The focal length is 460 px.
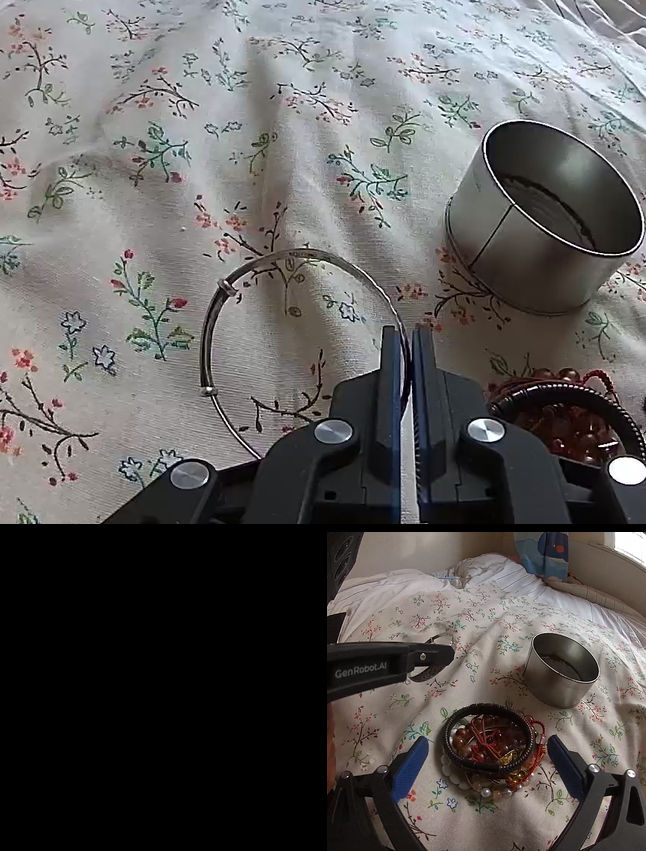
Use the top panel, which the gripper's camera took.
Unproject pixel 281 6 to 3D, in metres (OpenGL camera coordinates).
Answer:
(-0.048, 0.246, -0.400)

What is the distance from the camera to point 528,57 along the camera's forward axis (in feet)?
1.25

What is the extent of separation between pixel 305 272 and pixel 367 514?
0.442 ft

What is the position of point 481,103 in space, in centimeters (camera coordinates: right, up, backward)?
(11.4, 11.6, -30.9)

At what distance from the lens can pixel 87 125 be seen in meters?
0.24

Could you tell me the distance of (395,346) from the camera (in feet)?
0.37

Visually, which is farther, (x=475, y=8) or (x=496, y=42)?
(x=475, y=8)

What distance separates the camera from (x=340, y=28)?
1.204 feet

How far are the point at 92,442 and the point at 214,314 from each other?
0.08m

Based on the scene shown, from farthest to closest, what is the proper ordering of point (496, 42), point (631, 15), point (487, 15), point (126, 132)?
point (631, 15)
point (487, 15)
point (496, 42)
point (126, 132)

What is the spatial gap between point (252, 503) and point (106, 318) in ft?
0.44

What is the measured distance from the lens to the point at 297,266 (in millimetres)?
201

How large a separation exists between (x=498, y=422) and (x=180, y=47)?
1.007ft

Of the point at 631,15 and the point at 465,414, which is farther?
the point at 631,15

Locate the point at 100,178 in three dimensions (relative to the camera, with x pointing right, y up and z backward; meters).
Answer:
(-0.114, 0.039, -0.212)

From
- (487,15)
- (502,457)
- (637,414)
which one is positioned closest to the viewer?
(502,457)

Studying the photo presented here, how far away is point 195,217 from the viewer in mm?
219

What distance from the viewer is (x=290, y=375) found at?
0.597 ft

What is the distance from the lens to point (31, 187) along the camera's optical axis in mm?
208

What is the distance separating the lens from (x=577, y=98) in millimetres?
322

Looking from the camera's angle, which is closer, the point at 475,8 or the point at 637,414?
the point at 637,414

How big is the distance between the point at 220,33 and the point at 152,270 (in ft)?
0.70

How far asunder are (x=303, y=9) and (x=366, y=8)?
61mm
